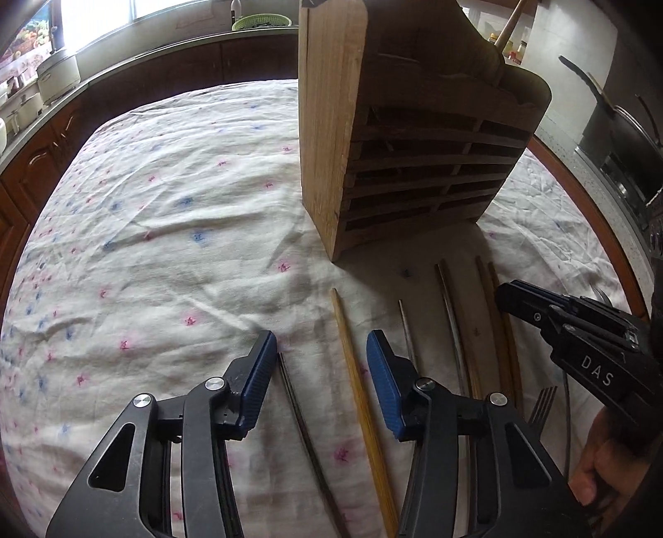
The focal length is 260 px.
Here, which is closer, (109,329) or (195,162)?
(109,329)

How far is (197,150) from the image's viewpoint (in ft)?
0.68

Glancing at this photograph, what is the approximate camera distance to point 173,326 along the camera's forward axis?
0.12 metres

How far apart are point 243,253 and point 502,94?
171mm

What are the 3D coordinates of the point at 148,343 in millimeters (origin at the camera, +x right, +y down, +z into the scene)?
(-94, 40, 115)

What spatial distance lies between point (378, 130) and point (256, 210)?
10.8 centimetres

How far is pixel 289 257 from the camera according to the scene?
0.15 metres

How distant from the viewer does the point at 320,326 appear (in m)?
0.13

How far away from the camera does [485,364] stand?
12.3 centimetres

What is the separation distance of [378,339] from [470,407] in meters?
0.05

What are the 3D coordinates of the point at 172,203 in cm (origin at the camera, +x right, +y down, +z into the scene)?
(-11.3, -5.2, 16.9)

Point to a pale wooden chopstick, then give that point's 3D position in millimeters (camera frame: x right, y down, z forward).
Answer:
(358,397), at (19, 60, 111)

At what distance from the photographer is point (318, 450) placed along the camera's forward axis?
98 millimetres

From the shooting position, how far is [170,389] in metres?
0.10

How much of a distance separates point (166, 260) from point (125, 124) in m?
0.32

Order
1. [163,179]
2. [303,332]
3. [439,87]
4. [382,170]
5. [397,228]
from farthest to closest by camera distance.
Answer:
[163,179] > [397,228] > [303,332] > [382,170] > [439,87]

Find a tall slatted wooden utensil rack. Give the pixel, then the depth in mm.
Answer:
(398, 165), 104 mm

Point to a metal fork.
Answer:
[543, 403]

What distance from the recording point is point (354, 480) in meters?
0.09

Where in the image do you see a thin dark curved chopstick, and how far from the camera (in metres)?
(304, 430), 0.102 metres
